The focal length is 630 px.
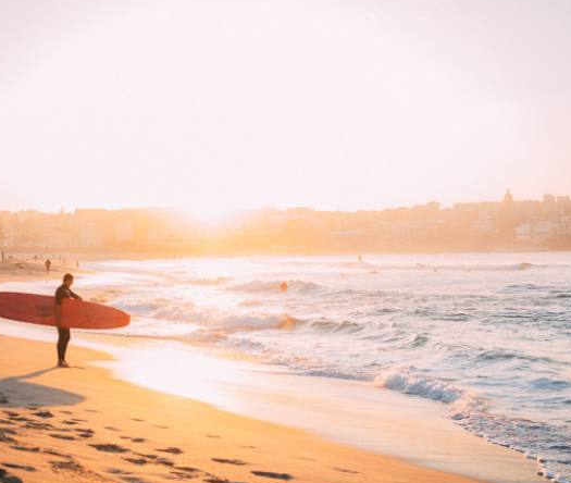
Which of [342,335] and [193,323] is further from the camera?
[193,323]

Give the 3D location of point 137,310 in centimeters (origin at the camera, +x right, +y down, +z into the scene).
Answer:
(-706, 327, 3046)

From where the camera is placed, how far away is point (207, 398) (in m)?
10.8

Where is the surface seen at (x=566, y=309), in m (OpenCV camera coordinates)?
(11.82, 2.84, 27.05)

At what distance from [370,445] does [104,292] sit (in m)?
35.7

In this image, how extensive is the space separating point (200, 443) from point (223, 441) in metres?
0.38

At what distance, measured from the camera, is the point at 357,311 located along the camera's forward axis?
90.0 ft

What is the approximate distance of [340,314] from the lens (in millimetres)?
26633

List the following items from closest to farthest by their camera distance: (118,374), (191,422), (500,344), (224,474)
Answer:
(224,474) → (191,422) → (118,374) → (500,344)

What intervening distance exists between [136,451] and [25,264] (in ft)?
262

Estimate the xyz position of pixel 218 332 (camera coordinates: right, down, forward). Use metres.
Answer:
(-2.36, 3.14, 22.35)

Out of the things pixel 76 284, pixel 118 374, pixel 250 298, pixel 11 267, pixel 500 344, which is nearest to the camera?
pixel 118 374

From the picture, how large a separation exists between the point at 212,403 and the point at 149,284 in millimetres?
44671

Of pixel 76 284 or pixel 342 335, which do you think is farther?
pixel 76 284

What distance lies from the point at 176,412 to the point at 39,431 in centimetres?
272

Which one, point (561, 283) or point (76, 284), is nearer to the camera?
point (561, 283)

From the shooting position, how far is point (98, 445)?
6.42 m

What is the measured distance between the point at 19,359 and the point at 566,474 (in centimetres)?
1047

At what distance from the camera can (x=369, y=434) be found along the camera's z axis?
8971 mm

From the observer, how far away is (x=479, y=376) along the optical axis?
13391mm

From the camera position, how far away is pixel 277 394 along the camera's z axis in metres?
11.7

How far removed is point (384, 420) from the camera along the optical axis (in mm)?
9913

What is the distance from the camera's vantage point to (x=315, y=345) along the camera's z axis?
61.7 ft
